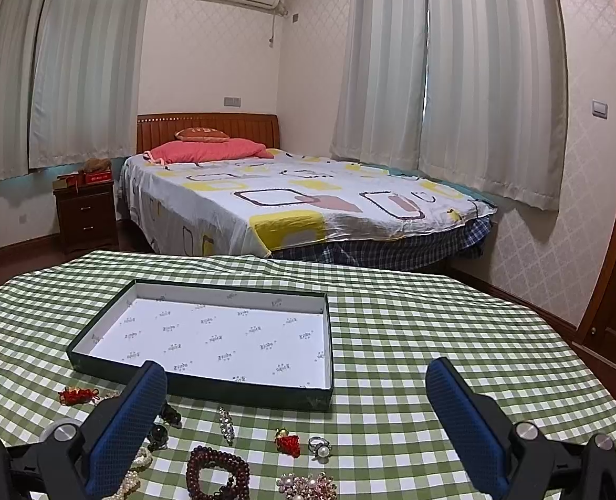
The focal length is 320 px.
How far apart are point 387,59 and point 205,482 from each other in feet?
7.513

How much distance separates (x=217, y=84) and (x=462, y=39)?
81.58 inches

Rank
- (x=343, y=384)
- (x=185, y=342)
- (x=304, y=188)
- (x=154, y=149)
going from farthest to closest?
(x=154, y=149), (x=304, y=188), (x=185, y=342), (x=343, y=384)

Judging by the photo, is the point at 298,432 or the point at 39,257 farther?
the point at 39,257

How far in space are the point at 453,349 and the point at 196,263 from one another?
516 millimetres

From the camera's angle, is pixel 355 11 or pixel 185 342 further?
pixel 355 11

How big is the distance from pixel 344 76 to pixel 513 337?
2.179 m

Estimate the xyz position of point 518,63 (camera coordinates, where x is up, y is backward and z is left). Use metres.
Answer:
(0.997, -1.203, -1.103)

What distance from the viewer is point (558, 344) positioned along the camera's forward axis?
1.458 feet

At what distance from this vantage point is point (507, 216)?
59.83 inches

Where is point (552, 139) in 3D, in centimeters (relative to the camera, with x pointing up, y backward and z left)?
(56.3, -116.6, -119.3)

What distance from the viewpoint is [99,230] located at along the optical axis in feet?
6.463

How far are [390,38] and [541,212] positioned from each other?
144.4cm

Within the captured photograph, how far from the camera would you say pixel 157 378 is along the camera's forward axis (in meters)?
0.097

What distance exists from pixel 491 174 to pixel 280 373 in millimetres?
1597

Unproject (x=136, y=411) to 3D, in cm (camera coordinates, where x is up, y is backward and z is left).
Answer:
(-4.9, -8.0, 5.3)

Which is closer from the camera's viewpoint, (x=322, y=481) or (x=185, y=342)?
(x=322, y=481)

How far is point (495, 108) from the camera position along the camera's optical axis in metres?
1.363

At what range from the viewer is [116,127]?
2.038 meters

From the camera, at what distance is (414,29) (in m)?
1.613

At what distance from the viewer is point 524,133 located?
1.282m

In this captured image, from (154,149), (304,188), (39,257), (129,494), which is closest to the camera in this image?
(129,494)

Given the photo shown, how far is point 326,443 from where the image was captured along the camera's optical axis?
25.9 cm
